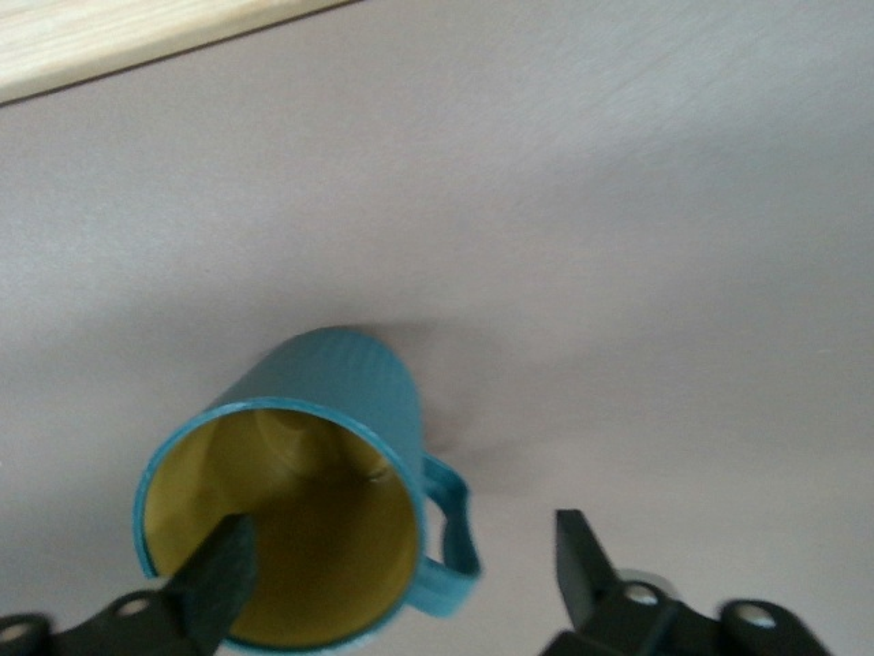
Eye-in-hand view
The handle located at (444, 584) — how much sideways and how much up or down to line up? 1.2 centimeters right and 1.6 centimeters down.
Give me the side offset to the bamboo cutting board located at (56, 41), measured from the fingertips. It's 13.8 centimeters left.
How far is the cup located at (310, 450) laterally from where the fingertips are? Around 4.4 centimeters left.
image from the wrist: is it up or down to get on the bamboo cutting board located at (56, 41) It has to go up to point at the bamboo cutting board located at (56, 41).
The bamboo cutting board located at (56, 41) — how far ahead of the fingertips along the approach axis? About 6.1 centimeters.
Measured only along the gripper's pointing direction, how far away from the fingertips is the cup located at (310, 450)? 6.3 centimeters or so.
